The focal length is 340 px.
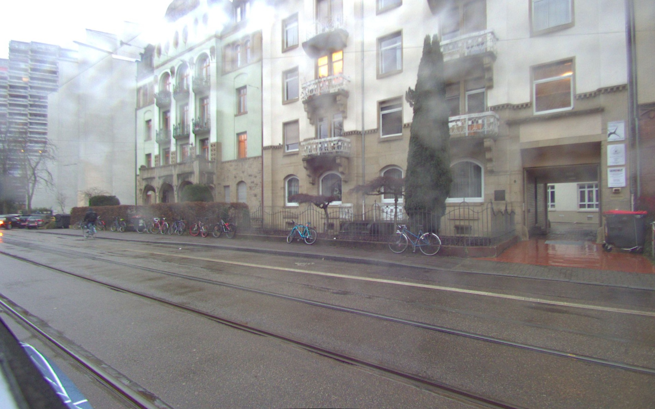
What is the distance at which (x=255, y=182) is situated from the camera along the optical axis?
2497 centimetres

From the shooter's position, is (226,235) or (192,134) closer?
(226,235)

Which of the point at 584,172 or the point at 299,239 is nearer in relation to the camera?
the point at 299,239

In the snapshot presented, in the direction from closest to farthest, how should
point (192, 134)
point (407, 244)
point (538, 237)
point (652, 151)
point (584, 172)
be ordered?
point (407, 244), point (652, 151), point (538, 237), point (584, 172), point (192, 134)

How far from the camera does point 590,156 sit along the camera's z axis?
13.8m

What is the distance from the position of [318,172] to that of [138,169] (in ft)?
81.1

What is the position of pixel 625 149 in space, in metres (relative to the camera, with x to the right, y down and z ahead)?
(11.08, -1.93, 12.46)

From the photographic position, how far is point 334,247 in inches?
515

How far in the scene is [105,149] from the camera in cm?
4664

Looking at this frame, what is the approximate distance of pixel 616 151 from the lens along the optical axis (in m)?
12.6

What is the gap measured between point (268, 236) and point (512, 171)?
11264 millimetres

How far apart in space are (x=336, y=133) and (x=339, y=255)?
11.8 m

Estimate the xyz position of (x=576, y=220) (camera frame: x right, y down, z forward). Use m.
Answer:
(24.27, 1.60, 32.55)

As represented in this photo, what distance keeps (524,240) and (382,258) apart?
7.74 metres

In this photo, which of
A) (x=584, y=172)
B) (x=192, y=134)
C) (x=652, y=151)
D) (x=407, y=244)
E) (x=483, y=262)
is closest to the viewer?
(x=483, y=262)

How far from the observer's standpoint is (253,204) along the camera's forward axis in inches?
989

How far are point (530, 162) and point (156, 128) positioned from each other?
31.7m

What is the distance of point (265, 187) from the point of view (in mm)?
24089

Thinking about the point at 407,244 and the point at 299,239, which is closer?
the point at 407,244

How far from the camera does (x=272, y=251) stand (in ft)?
40.7

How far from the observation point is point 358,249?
12377 mm

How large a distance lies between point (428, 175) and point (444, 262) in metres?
3.04

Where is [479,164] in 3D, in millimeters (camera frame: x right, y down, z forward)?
(7177, -1726, 15595)
